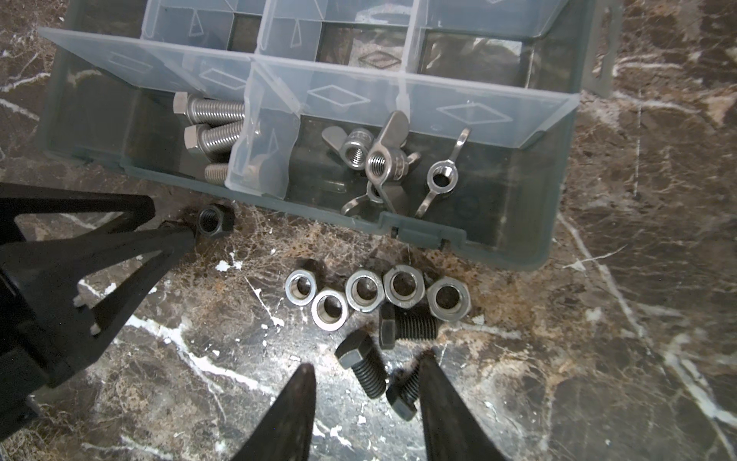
After mirroring the image horizontally, which of the two has the smaller x coordinate, the black screw at pixel (357, 354) or the black nut at pixel (216, 219)?

the black screw

In a swap of the black screw at pixel (357, 354) and the black nut at pixel (216, 219), is the black nut at pixel (216, 219)'s trip across the image toward the left or right?

right

